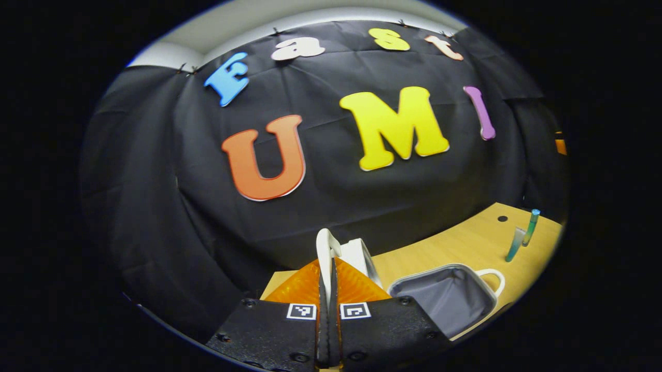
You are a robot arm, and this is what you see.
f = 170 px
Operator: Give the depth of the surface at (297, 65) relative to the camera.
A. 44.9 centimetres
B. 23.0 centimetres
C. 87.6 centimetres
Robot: A
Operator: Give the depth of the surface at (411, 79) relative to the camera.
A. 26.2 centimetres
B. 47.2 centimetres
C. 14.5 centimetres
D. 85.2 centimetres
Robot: B
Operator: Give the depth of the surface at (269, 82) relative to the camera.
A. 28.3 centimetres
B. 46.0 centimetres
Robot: B
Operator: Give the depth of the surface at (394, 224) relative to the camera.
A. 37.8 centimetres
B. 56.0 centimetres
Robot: B
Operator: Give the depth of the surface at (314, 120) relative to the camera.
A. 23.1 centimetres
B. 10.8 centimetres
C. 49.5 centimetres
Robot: C
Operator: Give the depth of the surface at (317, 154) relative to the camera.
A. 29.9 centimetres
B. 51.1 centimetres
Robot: B
